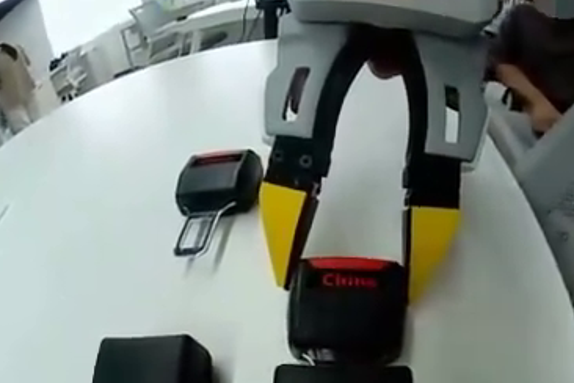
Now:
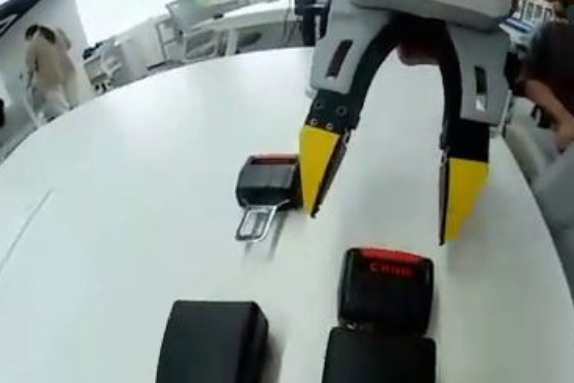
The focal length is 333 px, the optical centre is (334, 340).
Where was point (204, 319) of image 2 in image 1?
[134, 360]
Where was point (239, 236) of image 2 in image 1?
[179, 250]
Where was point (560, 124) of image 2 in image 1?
[534, 106]
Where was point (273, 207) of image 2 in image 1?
[217, 213]
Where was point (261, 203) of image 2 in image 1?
[203, 209]
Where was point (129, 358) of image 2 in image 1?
out of view
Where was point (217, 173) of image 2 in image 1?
[159, 180]
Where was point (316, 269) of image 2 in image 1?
[265, 283]
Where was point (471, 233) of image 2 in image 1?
hidden
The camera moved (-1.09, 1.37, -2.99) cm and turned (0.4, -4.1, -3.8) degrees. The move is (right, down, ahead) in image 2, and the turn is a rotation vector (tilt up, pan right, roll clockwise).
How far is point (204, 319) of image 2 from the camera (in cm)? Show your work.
Same point in image 1: (134, 360)
Lens distortion: too large to triangulate
Depth ≈ 15.7 cm
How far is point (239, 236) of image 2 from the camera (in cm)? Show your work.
Same point in image 1: (179, 250)
Lens distortion: too large to triangulate
Depth ≈ 21.7 cm
